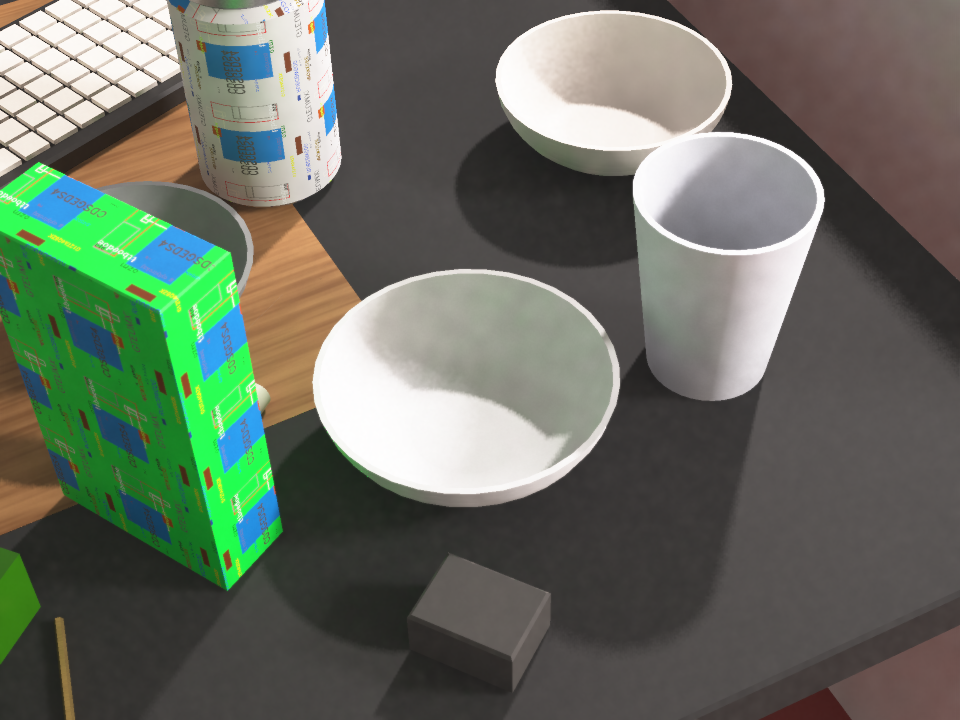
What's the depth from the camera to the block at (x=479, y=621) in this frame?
595 mm
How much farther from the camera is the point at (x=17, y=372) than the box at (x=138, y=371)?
175 mm
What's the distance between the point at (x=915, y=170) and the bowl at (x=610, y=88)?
211 mm
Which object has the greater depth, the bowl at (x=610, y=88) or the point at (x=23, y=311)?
the bowl at (x=610, y=88)
